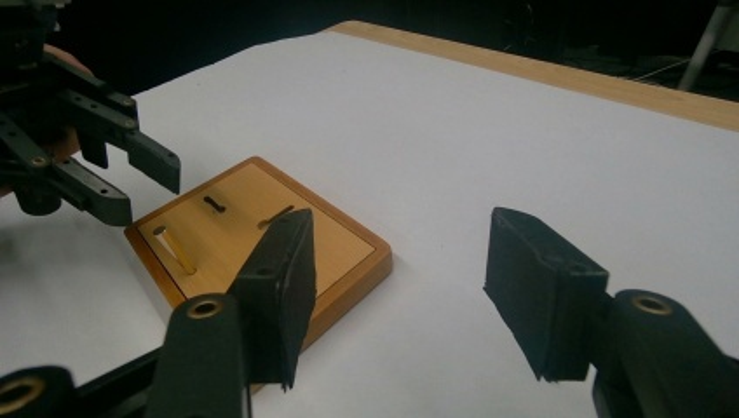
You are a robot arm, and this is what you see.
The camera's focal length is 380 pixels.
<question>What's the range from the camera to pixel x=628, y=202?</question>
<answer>27.6 centimeters.</answer>
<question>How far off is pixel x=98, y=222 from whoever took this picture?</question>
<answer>32.1 centimeters.</answer>
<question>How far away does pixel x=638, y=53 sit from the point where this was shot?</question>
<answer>148.6 centimeters.</answer>
